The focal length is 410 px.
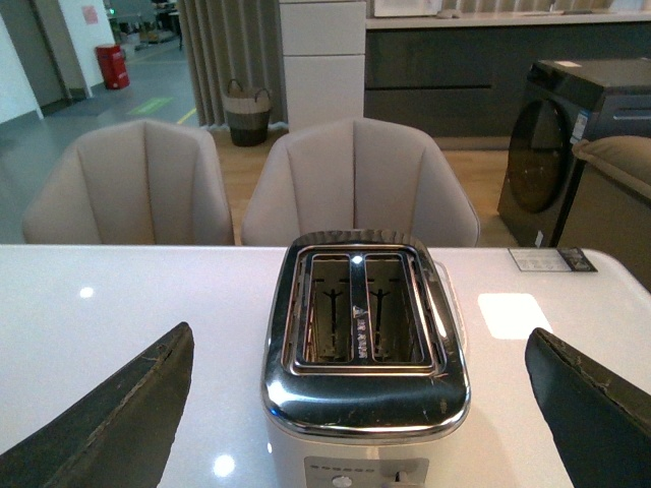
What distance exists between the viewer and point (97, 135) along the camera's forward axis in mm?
936

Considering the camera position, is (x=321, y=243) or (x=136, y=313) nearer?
(x=321, y=243)

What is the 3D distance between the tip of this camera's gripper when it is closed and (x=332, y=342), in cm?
38.9

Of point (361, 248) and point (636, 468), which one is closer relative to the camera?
point (636, 468)

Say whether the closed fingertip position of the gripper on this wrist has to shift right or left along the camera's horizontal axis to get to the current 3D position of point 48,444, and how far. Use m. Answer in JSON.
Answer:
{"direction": "left", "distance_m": 0.051}

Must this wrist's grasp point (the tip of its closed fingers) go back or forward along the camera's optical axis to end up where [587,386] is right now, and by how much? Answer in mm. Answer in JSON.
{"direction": "back", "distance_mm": 22}

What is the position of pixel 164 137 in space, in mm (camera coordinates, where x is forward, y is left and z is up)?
(939, 376, 258)

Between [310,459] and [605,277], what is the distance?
664 millimetres

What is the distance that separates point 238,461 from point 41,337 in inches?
15.01

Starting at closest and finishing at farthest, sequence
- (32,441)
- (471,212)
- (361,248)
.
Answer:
(32,441) → (361,248) → (471,212)

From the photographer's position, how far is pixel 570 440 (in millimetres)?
85

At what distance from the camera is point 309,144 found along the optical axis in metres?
0.884

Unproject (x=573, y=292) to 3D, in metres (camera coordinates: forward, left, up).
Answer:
(0.667, -0.411, -0.073)

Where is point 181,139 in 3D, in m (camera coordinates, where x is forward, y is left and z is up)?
(0.928, 0.332, 0.250)

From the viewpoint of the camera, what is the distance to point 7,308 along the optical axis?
2.142 ft

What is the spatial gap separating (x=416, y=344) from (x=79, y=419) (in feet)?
0.945

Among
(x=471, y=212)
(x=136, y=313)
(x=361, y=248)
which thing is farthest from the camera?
(x=471, y=212)

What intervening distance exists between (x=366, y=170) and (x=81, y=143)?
66.2 centimetres

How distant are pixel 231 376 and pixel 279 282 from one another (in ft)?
0.689

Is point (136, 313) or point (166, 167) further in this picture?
point (166, 167)

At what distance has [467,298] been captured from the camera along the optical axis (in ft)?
2.154

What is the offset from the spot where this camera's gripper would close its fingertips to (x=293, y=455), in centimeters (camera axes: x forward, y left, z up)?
(17.6, 3.0, -12.0)

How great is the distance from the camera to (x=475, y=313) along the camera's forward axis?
626mm

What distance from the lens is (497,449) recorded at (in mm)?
434

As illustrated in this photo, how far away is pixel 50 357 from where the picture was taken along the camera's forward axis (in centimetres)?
56.4

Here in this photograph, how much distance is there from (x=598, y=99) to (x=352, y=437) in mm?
1730

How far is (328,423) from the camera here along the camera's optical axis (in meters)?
0.262
